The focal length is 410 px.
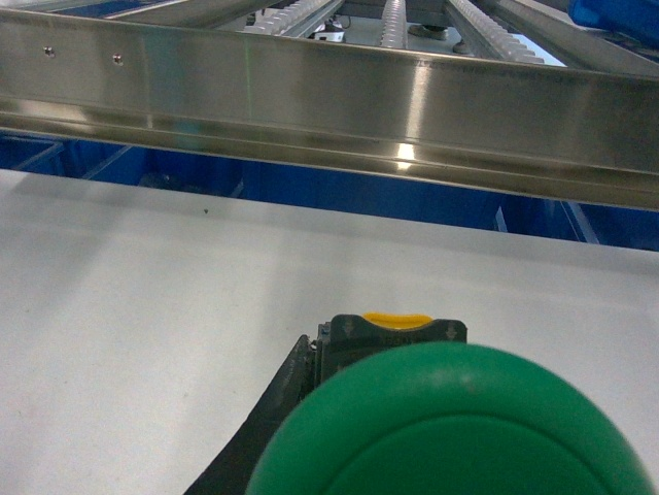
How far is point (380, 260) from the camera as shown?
39.0cm

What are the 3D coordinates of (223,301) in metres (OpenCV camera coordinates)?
(-0.096, 0.040, 0.346)

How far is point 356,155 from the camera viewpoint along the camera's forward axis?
33.9 cm

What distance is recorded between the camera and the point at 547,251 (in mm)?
414

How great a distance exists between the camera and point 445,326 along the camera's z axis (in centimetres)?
9.0

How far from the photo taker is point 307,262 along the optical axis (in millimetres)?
382

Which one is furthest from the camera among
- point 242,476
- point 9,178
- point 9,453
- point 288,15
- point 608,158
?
point 288,15

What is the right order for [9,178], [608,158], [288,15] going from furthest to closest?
[288,15], [9,178], [608,158]

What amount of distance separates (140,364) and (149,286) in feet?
0.249

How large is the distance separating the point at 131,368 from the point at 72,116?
0.728 ft

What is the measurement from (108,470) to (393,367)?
0.272m

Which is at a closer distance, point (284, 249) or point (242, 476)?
point (242, 476)

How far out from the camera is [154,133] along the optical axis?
13.77 inches

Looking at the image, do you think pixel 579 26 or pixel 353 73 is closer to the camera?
pixel 353 73

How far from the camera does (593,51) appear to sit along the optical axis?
17.31 inches

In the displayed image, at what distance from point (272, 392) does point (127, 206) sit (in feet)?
1.340

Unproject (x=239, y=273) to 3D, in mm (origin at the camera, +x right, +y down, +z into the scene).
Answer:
(-89, 17, 369)

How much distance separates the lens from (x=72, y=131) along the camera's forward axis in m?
0.358

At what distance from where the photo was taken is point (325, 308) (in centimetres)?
34.7

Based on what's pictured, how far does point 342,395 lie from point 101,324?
0.332 meters

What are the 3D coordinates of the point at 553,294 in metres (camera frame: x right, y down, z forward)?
(0.196, 0.036, 0.375)

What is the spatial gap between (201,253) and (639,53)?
44.4 cm

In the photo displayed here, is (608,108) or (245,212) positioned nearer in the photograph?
(608,108)
